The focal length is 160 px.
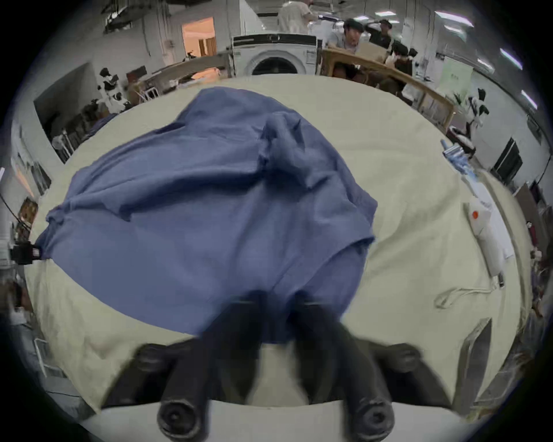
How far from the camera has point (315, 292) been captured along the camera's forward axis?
5.73 inches

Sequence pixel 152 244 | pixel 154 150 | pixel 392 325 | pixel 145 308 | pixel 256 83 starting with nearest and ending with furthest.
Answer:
1. pixel 392 325
2. pixel 145 308
3. pixel 152 244
4. pixel 154 150
5. pixel 256 83

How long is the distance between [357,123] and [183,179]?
310 mm

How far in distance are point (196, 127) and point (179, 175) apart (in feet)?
0.468

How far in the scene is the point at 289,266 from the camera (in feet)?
0.539

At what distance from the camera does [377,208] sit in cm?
15.0

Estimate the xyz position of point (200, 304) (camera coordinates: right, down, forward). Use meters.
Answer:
(-0.081, 0.089, 0.149)

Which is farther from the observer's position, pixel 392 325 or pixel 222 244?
pixel 222 244

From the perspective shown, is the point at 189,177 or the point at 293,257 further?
the point at 189,177

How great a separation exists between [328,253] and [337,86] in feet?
2.088

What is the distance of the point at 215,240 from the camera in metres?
0.182

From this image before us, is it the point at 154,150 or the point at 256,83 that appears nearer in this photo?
the point at 154,150

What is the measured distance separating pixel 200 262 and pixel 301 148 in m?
0.201

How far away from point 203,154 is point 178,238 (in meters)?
0.146

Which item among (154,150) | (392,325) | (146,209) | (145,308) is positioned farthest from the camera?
(154,150)

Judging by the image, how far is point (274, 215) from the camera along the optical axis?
197 millimetres

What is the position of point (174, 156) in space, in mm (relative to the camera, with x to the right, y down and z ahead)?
(-189, -118, 250)

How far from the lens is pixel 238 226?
18.6 centimetres

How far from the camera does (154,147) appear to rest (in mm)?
250

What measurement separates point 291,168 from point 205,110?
0.627 feet

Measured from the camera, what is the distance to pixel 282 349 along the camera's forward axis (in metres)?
0.131

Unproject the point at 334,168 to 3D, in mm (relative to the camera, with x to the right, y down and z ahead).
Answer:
(84, -75, 219)

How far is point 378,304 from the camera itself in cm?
9.7
